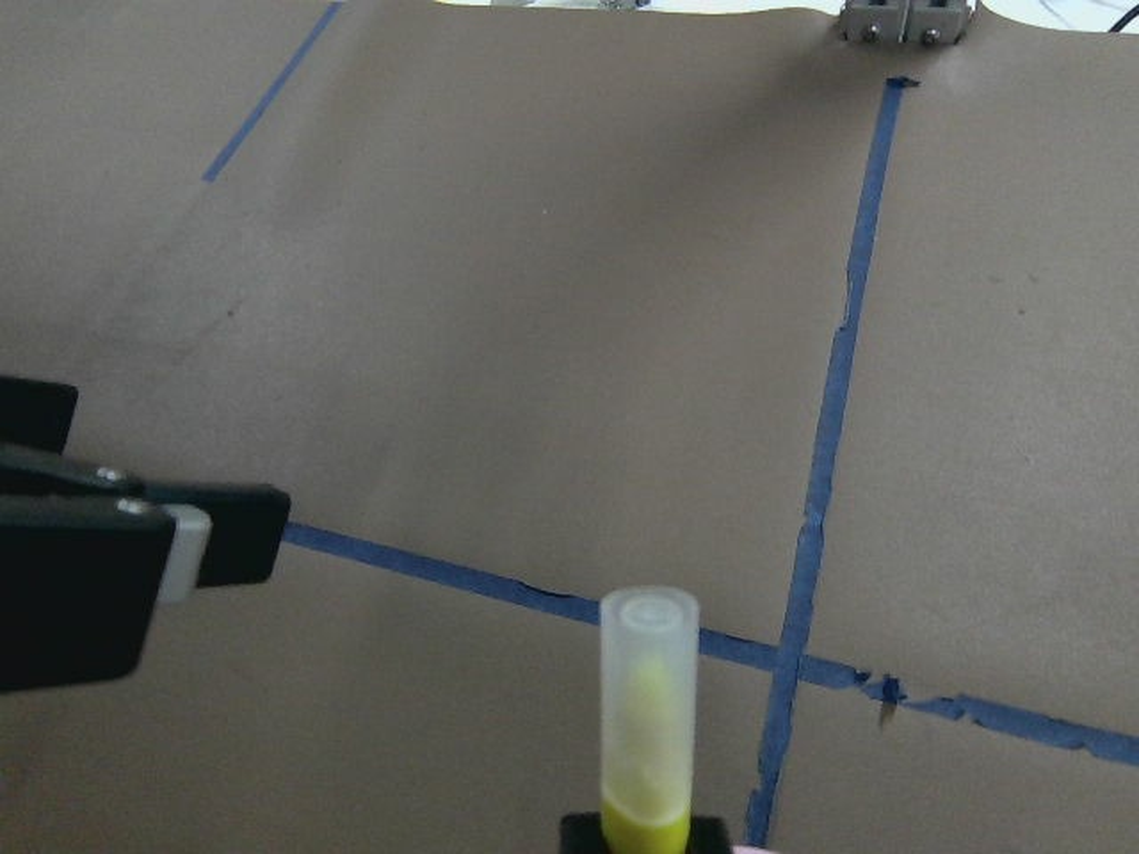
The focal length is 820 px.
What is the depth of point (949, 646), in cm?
30.3
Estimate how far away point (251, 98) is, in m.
0.56
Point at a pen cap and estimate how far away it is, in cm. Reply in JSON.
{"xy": [650, 623], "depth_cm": 14.0}
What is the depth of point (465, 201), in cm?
47.2
